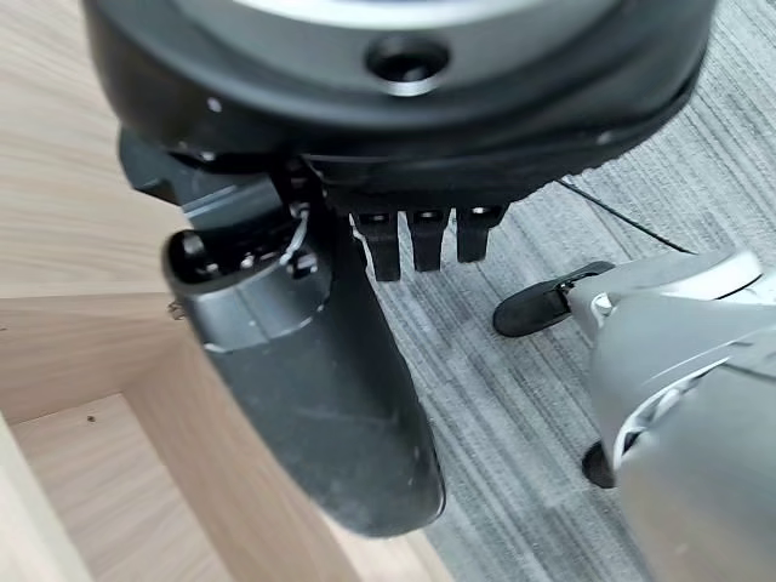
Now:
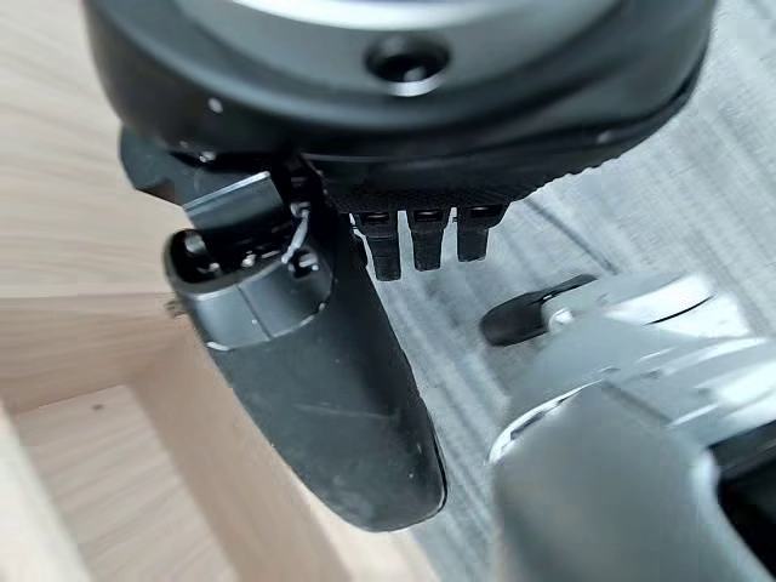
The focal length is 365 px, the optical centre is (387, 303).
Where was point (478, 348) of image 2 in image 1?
[491, 340]
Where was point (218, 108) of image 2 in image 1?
on the gripper
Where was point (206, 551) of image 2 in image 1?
[211, 566]
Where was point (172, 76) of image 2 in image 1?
on the gripper
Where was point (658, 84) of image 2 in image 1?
on the gripper
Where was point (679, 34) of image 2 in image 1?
on the gripper
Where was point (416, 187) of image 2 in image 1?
on the gripper
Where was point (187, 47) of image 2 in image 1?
on the gripper
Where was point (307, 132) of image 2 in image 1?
on the gripper
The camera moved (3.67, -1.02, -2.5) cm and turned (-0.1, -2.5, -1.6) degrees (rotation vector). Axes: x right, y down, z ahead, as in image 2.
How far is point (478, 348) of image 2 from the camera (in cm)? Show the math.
Match in image 1: (491, 340)
Lens distortion: small
Without the rotation = (491, 340) rotated by (0.1, 2.5, 1.6) degrees = (507, 343)
Parallax in x = 507 - 478 = 29 px
Pixels from centre = 507 - 387 = 120 px
Depth = (focal length * move right - pixels from centre * move ahead) / parallax = (365 * 3.67 - 120 * (-2.5)) / 29 = (1339.55 - (-300)) / 29 = 1639.55 / 29 = 56.5 cm
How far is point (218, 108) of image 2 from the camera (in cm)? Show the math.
Match in image 1: it moves with the camera, so can't triangulate
Estimated depth ~ 4.8 cm
